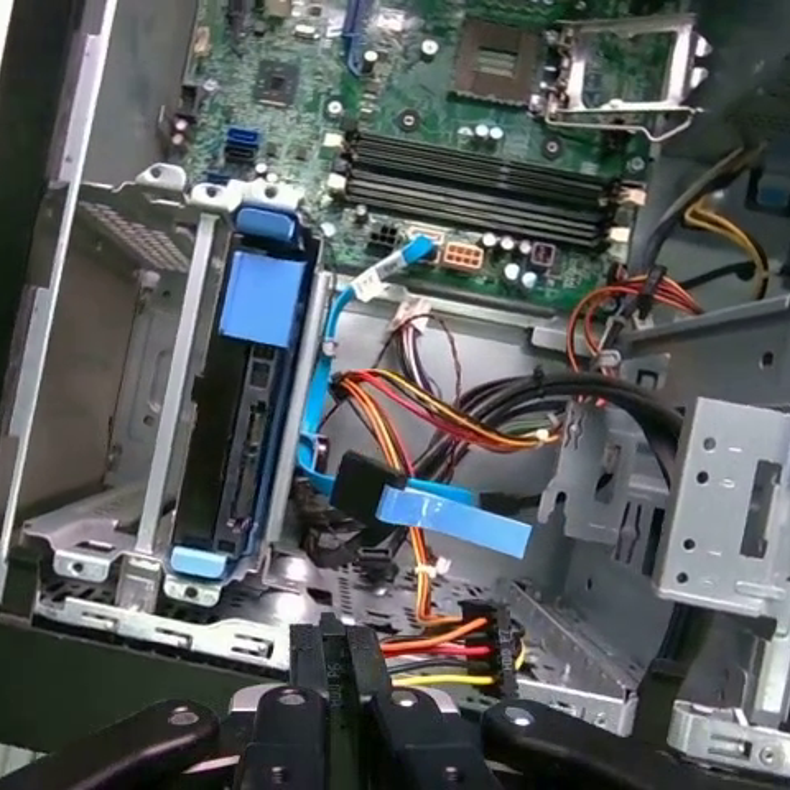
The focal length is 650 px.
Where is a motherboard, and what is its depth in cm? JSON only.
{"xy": [395, 111], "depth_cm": 33.7}
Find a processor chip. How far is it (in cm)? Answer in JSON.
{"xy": [494, 69], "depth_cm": 33.5}
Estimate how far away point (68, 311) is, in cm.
26.1
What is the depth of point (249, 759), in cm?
9.1
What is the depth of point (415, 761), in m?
0.091
